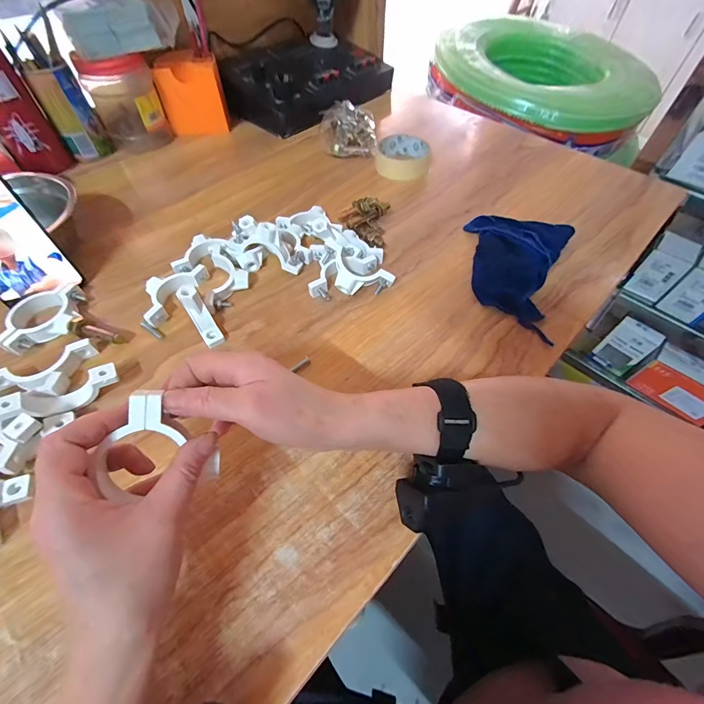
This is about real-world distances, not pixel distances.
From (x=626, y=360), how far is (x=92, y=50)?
112.8 cm

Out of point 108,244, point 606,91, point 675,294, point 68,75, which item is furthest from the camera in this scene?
point 606,91

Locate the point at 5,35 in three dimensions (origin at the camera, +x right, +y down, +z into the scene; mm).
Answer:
(-457, -418, 457)

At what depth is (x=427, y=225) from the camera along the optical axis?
0.474 meters

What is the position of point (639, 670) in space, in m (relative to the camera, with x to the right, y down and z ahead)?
(0.343, 0.381, 0.414)

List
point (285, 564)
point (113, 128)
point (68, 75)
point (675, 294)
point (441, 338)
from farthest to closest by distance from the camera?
point (675, 294), point (113, 128), point (68, 75), point (441, 338), point (285, 564)

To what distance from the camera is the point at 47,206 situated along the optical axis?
429 mm

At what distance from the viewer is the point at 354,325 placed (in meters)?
0.375

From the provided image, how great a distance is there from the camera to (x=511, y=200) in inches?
19.98

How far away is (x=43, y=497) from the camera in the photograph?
0.164m

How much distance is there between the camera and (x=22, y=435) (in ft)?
0.881

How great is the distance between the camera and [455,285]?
0.411 metres

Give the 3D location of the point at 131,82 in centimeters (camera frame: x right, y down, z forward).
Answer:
(-36.4, -44.4, 57.1)

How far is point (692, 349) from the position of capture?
29.64 inches

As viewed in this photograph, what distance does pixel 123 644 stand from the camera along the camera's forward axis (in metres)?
0.157

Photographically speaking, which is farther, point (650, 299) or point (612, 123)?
point (612, 123)

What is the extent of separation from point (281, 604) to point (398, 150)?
2.061 ft

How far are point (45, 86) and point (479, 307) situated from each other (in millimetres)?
664

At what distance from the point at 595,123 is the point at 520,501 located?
80.9 centimetres

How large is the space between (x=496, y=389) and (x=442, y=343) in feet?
0.388

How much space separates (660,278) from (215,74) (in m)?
0.870

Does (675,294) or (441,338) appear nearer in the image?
(441,338)

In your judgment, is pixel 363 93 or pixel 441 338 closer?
pixel 441 338
